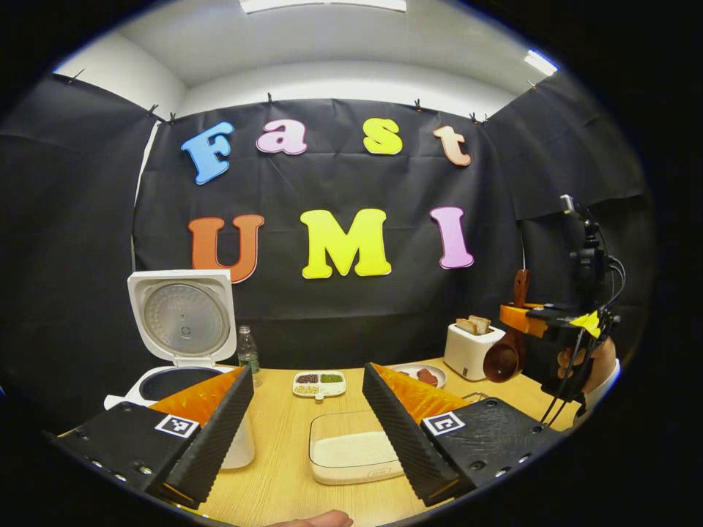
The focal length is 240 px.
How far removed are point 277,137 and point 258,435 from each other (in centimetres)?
114.6

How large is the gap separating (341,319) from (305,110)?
1046 millimetres

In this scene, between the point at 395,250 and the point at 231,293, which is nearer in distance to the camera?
the point at 231,293

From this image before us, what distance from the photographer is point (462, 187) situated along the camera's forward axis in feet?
2.916

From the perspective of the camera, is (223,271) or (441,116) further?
(441,116)

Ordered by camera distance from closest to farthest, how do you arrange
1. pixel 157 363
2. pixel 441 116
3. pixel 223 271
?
pixel 223 271, pixel 157 363, pixel 441 116

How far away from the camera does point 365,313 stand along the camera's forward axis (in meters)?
0.844

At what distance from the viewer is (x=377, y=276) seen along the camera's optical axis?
865 mm

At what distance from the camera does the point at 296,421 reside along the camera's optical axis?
1.281 ft

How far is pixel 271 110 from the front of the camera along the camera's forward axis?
0.830m

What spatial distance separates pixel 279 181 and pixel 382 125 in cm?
56.7

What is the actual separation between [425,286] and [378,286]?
7.33 inches

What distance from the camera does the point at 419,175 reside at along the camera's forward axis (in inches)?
35.26

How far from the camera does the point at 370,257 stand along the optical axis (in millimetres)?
864

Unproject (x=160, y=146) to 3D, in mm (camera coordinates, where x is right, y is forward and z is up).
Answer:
(-885, 700, 666)

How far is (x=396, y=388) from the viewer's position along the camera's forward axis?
0.112 metres

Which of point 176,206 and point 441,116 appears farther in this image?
point 441,116

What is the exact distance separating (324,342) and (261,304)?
11.09 inches

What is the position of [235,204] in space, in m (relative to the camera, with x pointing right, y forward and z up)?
(-0.442, 0.800, 0.265)

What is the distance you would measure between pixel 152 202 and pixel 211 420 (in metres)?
1.068

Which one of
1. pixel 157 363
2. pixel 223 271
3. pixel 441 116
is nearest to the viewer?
pixel 223 271

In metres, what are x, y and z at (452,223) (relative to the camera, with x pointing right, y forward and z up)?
(0.415, 0.876, 0.181)

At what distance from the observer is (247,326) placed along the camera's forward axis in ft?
1.861
